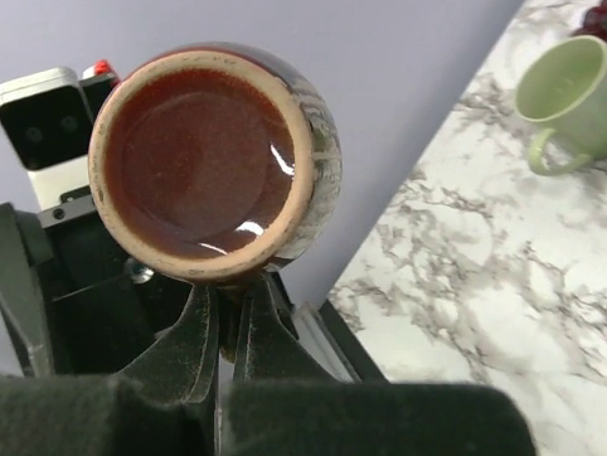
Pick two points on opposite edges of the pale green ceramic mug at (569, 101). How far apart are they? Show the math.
Real size: about 11.4 cm
Opposite edges: (545, 53), (598, 159)
Apparent size = sqrt((598 - 545)^2 + (159 - 53)^2) = 119 px
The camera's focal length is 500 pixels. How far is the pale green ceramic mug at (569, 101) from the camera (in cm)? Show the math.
Depth = focal length * real size / apparent size = 500 * 11.4 / 119 = 47.9 cm
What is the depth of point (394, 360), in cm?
59.3
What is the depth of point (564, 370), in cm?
42.0
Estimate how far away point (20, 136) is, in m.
0.24
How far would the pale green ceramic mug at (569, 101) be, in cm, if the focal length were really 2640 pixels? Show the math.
Depth = focal length * real size / apparent size = 2640 * 11.4 / 119 = 252.9 cm
